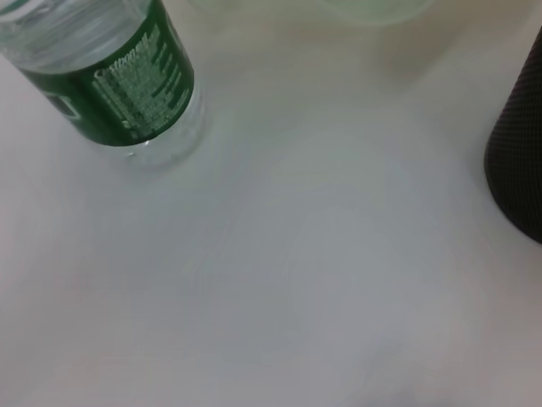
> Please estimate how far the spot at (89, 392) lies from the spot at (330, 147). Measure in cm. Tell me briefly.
The estimated distance from the spot at (330, 147) to the spot at (89, 392) is 14.5cm.
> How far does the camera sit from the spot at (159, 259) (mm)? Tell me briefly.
From the lens, the spot at (159, 259) is about 236mm away.
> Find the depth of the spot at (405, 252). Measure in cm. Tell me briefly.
The distance between the lens and the spot at (405, 252) is 22.1cm.
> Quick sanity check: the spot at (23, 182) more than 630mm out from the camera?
No.
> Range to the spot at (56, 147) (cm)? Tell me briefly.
The spot at (56, 147) appears at a camera distance of 26.6cm.
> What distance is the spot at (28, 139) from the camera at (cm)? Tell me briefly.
Relative to the camera, the spot at (28, 139) sits at a depth of 27.0cm.
